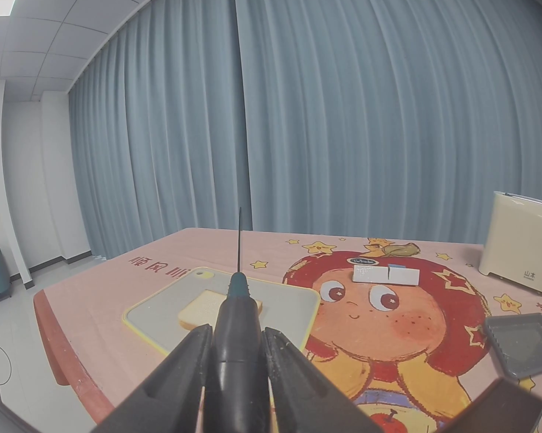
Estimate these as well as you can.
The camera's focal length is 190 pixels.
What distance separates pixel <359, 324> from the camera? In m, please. Pixel <359, 324> sits about 0.216 m away.
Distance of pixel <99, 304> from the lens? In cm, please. I'd say 22.8 cm.
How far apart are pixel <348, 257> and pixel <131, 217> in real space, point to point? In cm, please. It's about 196.9 cm.
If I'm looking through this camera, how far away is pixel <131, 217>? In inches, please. It's 63.4 in away.
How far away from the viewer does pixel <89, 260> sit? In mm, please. Somewhere near 2065 mm.
